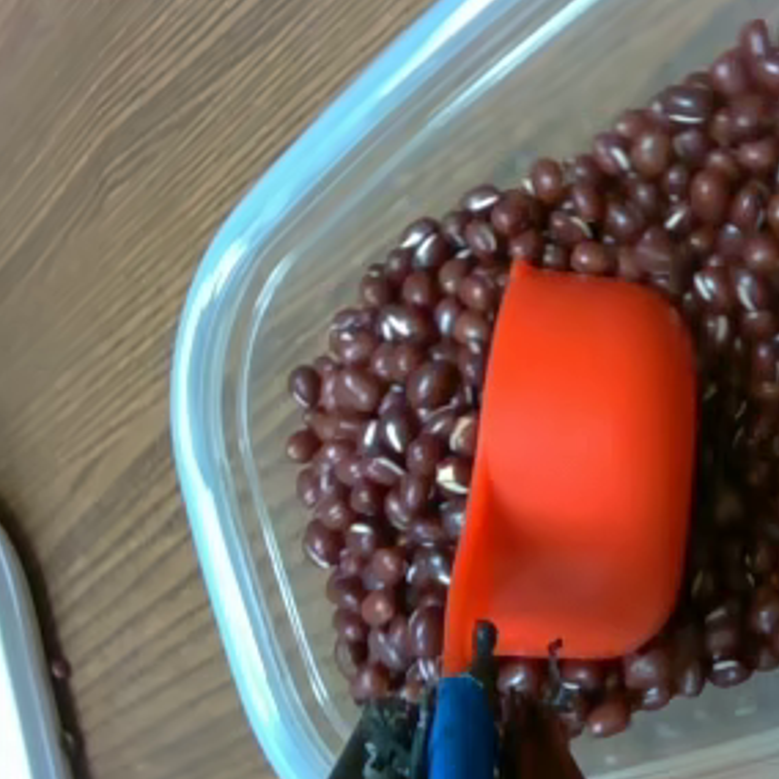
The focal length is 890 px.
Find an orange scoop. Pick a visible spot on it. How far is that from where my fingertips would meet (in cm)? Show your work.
Where the fingertips would meet: at (484, 748), depth ~ 9.5 cm
Orange scoop: at (577, 533), depth ~ 11.9 cm
Forward = object depth - fingertip depth = 11.9 - 9.5 = 2.4 cm
Right of the fingertips ~ 1.2 cm
Down from the fingertips ~ -2.0 cm
Straight-line distance = sqrt(forward**2 + right**2 + down**2) = sqrt(2.4**2 + 1.2**2 + (-2.0)**2) = 3.3 cm
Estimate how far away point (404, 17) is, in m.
0.23
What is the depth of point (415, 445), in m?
0.15
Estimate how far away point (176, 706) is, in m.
0.28
